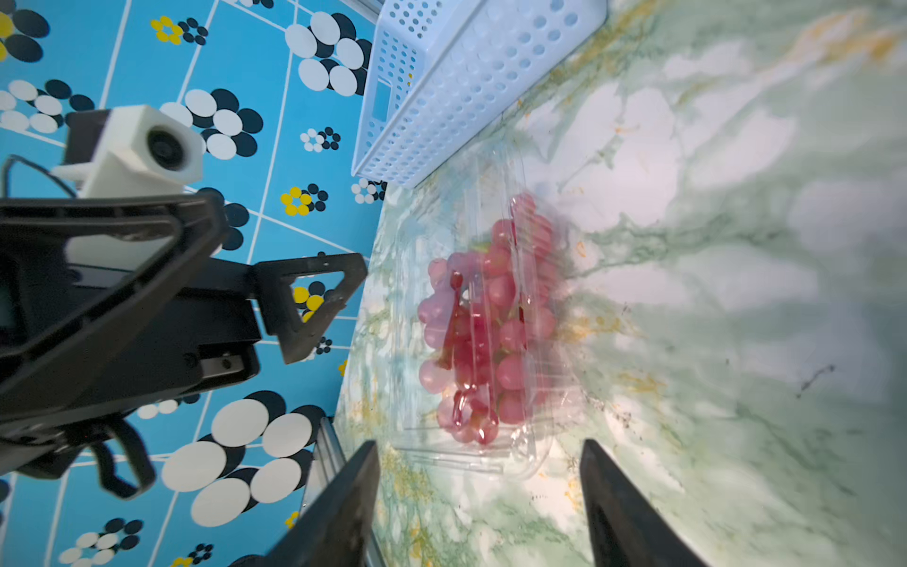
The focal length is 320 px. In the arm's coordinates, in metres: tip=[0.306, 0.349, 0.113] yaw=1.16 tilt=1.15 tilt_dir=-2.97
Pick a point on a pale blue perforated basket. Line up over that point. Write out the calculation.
Pale blue perforated basket: pixel (461, 55)
Going straight down, the gripper lands at: (635, 445)
Offset right in the picture ≈ -0.052 m
Offset up in the picture ≈ 0.257 m
Picture right, in the arm's axes = (cos(yaw), sin(yaw)) = (cos(1.16), sin(1.16)) = (0.399, 0.917)
Picture up, in the arm's axes = (-sin(yaw), cos(yaw)) = (-0.917, 0.399)
Move = offset right × picture right + offset up × picture up = -0.052 × (0.399, 0.917) + 0.257 × (-0.917, 0.399) = (-0.256, 0.055) m
New position = tip + move = (0.306, 0.349) + (-0.256, 0.055) = (0.050, 0.404) m
Length of the move = √((-0.256)² + 0.055²) = 0.262 m
Lined up before the move (within 0.02 m)? 0.262 ≥ 0.02, so no
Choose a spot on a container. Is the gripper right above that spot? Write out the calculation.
Container: pixel (492, 374)
Going straight down, the gripper lands at: (635, 445)
Offset right in the picture ≈ -0.056 m
Offset up in the picture ≈ 0.032 m
Picture right, in the arm's axes = (cos(yaw), sin(yaw)) = (cos(1.16), sin(1.16)) = (0.399, 0.917)
Picture up, in the arm's axes = (-sin(yaw), cos(yaw)) = (-0.917, 0.399)
Move = offset right × picture right + offset up × picture up = -0.056 × (0.399, 0.917) + 0.032 × (-0.917, 0.399) = (-0.052, -0.039) m
New position = tip + move = (0.306, 0.349) + (-0.052, -0.039) = (0.254, 0.310) m
Length of the move = √((-0.052)² + (-0.039)²) = 0.065 m
Lined up (within 0.02 m)? 0.065 ≥ 0.02, so no
